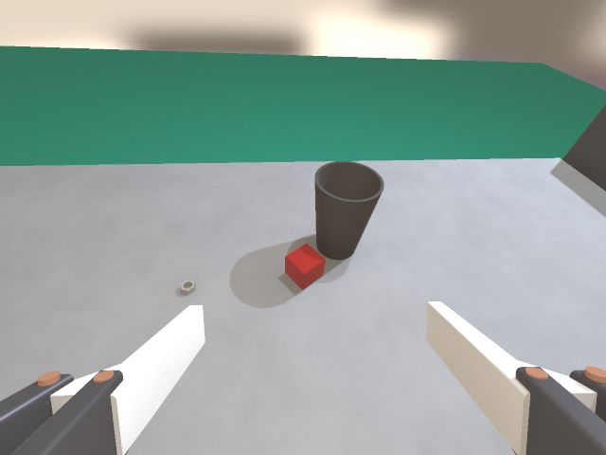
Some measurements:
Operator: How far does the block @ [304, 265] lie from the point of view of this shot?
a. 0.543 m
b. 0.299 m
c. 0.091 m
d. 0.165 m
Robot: b
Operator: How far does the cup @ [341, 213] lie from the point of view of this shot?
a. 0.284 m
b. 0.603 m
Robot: a
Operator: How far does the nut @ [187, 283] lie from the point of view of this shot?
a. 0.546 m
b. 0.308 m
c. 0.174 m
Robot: b
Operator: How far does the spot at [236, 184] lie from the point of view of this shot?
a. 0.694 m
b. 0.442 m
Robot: b
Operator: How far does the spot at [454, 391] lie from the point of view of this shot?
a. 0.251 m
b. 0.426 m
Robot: a
